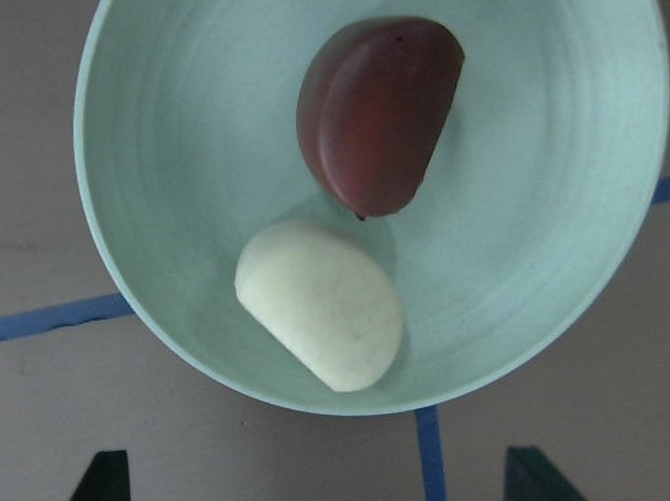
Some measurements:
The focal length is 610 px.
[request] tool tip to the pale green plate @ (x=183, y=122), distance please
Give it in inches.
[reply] 4.7 in
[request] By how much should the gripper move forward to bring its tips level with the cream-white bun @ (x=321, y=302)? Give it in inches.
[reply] 1.7 in
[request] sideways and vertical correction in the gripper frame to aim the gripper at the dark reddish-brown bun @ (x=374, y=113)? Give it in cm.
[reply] right 2.0 cm and up 9.3 cm
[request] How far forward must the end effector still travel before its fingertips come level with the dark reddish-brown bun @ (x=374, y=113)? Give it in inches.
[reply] 1.2 in
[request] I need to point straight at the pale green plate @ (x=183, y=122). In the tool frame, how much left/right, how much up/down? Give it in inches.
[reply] left 1.6 in and up 3.7 in
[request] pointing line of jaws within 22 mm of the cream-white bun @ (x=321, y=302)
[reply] no
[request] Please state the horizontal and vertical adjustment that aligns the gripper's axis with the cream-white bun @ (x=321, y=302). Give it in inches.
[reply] right 0.2 in and up 1.3 in
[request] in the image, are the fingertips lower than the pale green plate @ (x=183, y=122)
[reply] yes
